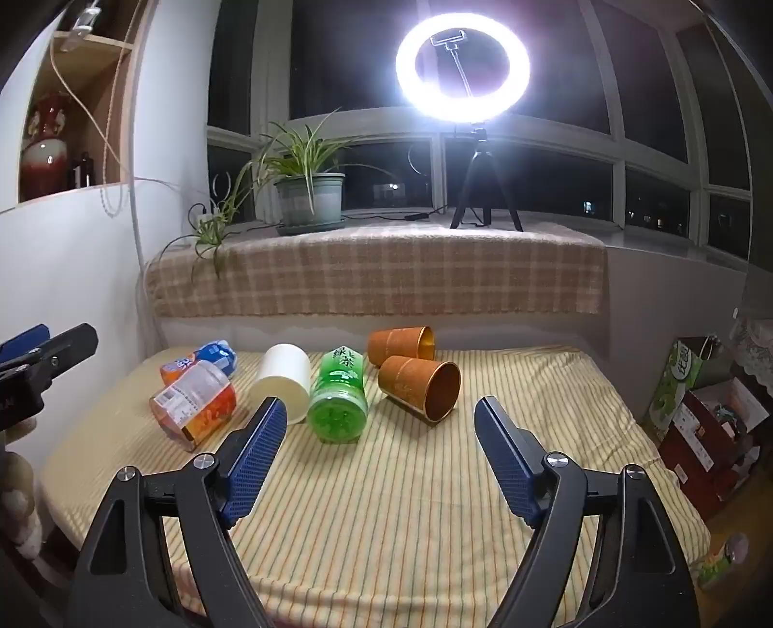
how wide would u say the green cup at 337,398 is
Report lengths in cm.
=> 5.8 centimetres
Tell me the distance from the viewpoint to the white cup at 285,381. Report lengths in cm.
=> 31.5 centimetres
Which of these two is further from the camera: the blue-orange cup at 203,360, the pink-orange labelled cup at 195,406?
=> The blue-orange cup
